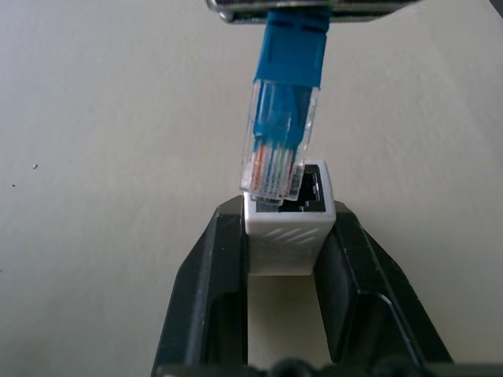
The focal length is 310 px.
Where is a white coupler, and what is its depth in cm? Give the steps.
Location: (288, 222)
Edges: (244, 223), (336, 215)
Size in the image = √((336 − 244)² + (223 − 215)²) = 92 px
Physical size ≈ 2.1 cm
Depth = focal length × physical size / size in the image = 310 × 2.1 / 92 = 7.1 cm
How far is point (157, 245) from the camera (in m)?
0.100
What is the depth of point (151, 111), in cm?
13.2
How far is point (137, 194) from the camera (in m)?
0.110
